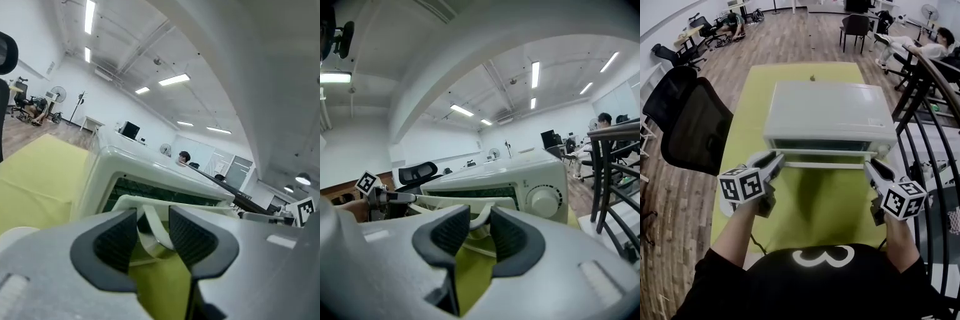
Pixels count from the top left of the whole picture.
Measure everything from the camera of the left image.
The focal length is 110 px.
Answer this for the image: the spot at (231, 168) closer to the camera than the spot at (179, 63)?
no
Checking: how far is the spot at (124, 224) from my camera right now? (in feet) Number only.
0.3
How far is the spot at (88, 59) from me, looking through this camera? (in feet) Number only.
9.7
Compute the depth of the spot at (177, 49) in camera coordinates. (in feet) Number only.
7.7
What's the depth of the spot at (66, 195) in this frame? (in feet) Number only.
1.1
